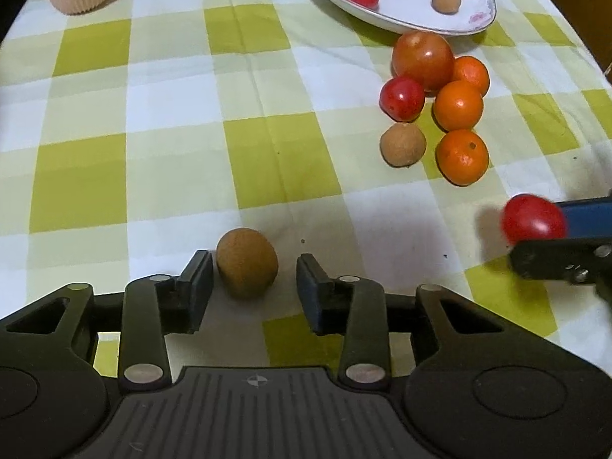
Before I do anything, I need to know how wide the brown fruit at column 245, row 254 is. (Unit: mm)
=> Around 24 mm
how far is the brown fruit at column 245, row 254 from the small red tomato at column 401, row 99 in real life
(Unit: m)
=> Around 0.14 m
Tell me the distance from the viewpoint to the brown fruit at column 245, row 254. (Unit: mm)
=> Around 149 mm
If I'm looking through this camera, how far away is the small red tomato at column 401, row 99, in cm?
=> Around 21 cm
